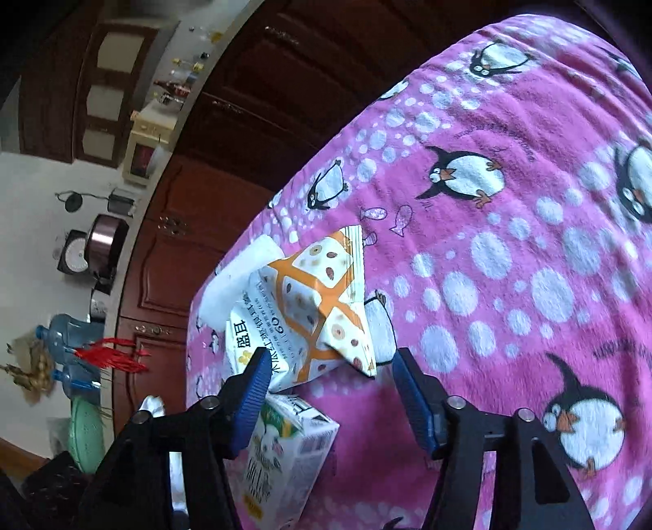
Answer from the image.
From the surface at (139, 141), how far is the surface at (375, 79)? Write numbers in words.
Fifty-two inches.
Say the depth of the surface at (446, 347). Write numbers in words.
Four inches.
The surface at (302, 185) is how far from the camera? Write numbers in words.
Ten inches.
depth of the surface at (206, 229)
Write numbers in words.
Forty inches.
